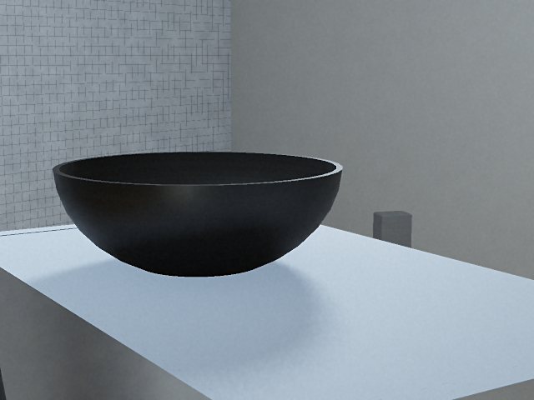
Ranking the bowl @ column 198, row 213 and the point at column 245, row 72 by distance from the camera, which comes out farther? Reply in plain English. In terms of distance to the camera, between the bowl @ column 198, row 213 and the point at column 245, row 72 the larger belongs to the point at column 245, row 72.
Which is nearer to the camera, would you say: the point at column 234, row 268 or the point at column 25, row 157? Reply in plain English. Between the point at column 234, row 268 and the point at column 25, row 157, the one that comes first in depth is the point at column 234, row 268.
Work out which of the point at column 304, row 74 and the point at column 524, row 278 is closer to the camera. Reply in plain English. Between the point at column 304, row 74 and the point at column 524, row 278, the lens is nearest to the point at column 524, row 278.
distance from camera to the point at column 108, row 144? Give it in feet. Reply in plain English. From the lens, the point at column 108, row 144 is about 12.1 ft away.
